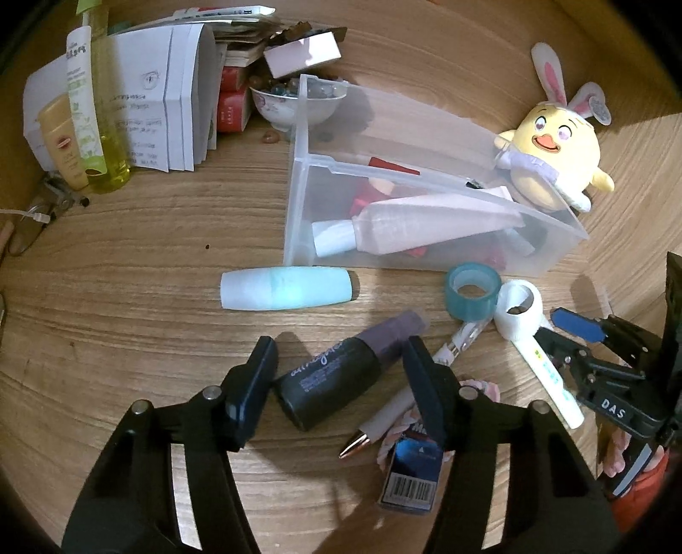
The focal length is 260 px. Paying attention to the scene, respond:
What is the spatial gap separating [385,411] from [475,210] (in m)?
0.12

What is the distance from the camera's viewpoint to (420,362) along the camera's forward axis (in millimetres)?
93

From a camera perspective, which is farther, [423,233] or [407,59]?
[407,59]

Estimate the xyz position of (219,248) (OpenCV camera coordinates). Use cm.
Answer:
(-7.8, -1.8, 15.5)

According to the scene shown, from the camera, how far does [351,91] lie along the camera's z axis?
19.7 cm

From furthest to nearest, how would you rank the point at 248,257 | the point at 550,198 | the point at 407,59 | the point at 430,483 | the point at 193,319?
the point at 407,59 > the point at 550,198 > the point at 248,257 > the point at 193,319 > the point at 430,483

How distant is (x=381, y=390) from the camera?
12.7cm

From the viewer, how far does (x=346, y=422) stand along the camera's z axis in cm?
11.4

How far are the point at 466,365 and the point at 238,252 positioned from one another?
0.16m

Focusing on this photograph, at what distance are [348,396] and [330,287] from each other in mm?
60

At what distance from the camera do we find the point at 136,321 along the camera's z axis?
0.371ft

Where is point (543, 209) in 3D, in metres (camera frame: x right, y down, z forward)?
(0.215, -0.072, 0.212)

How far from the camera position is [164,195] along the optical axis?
0.17m

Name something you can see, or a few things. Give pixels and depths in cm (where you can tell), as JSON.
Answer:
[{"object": "pink tube", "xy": [431, 226], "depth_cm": 14.0}, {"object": "dark purple-capped tube", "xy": [341, 375], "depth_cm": 10.2}, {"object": "clear plastic bin", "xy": [299, 205]}, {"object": "light blue capsule", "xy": [288, 288], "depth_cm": 13.5}, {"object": "bowl", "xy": [294, 102]}]

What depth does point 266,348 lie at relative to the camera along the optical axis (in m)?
0.10

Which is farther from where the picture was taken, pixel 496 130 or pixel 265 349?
pixel 496 130

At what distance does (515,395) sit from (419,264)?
0.12m

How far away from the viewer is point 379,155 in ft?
0.85
